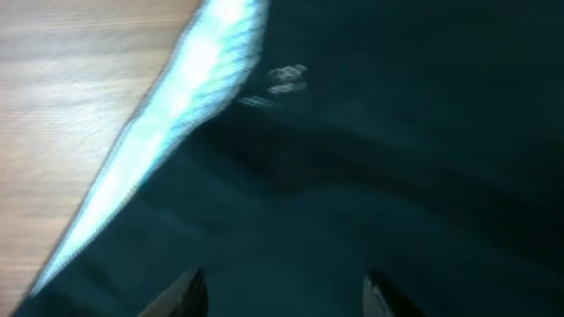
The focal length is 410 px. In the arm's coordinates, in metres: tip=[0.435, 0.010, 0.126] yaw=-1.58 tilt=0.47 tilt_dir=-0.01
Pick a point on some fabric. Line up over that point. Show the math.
Fabric: pixel (446, 144)
Spot straight below the gripper: (286, 208)
Gap right in the image ≈ 0.089 m
Gap up in the image ≈ 0.037 m
Image right, in the arm's axes = (cos(yaw), sin(yaw)) = (cos(-1.58), sin(-1.58)) = (-0.009, -1.000)
Image up, in the arm's axes = (-sin(yaw), cos(yaw)) = (1.000, -0.009)
Move = gap right * image right + gap up * image up = 0.089 * (-0.009, -1.000) + 0.037 * (1.000, -0.009) = (0.036, -0.089) m
Target = tip + move = (0.435, 0.010) + (0.036, -0.089) = (0.471, -0.079) m
Distance to move = sqrt(0.036^2 + (-0.089)^2) = 0.096 m
Lined up before moving (within 0.02 m)? 0.096 >= 0.02, so no
